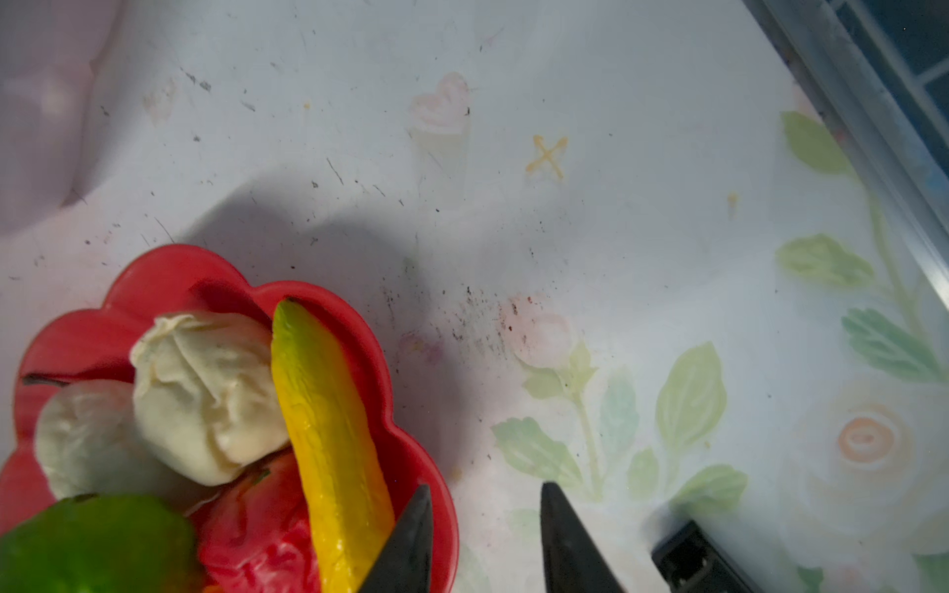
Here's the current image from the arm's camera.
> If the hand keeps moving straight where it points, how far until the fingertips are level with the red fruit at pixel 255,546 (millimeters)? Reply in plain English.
The forward distance from the fingertips along the gripper's pointing direction to the red fruit at pixel 255,546 is 19 mm.
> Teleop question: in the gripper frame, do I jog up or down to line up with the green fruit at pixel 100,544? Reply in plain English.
In gripper coordinates, the vertical direction toward the green fruit at pixel 100,544 is down.
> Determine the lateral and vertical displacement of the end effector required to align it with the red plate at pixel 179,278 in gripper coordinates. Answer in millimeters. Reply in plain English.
The in-plane displacement from the gripper axis to the red plate at pixel 179,278 amounts to 154 mm to the left and 23 mm up.
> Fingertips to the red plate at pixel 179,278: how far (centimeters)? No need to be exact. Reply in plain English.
Right now, the red plate at pixel 179,278 is 18 cm from the gripper tips.
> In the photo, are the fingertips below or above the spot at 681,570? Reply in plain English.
In the photo, the fingertips are above the spot at 681,570.
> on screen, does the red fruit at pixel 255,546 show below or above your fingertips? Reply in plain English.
In the photo, the red fruit at pixel 255,546 is below the fingertips.
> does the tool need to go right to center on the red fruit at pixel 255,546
no
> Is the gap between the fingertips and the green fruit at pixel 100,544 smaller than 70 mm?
no
